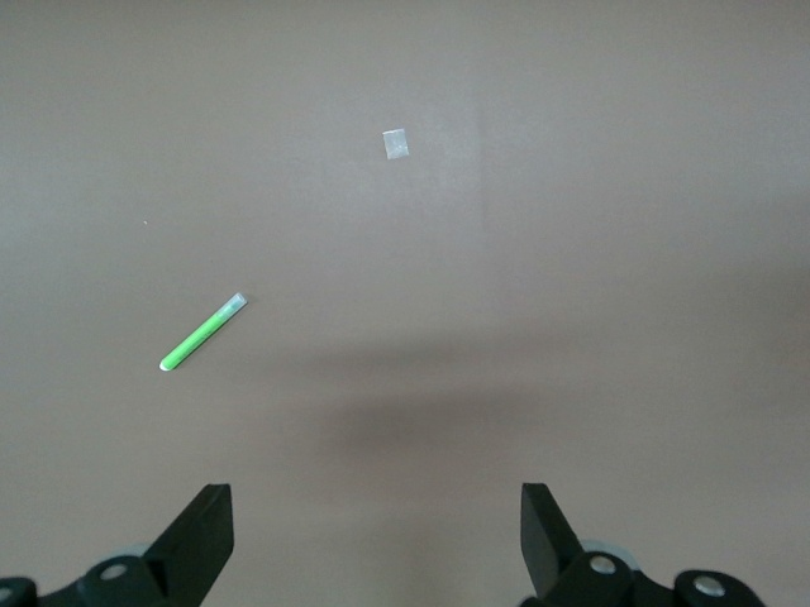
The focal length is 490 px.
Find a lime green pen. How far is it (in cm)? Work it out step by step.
Position in the image: (200, 334)
Endpoints: (161, 370), (244, 296)
Span in pixels = sqrt((244 - 161)^2 + (370 - 296)^2) = 111 px
Actual span ≈ 13.8 cm
Distance = focal length * actual span / span in pixels = 490 * 13.8 / 111 = 60.9 cm
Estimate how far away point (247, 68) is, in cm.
53.7
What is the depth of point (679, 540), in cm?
60.4
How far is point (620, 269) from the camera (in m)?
0.56
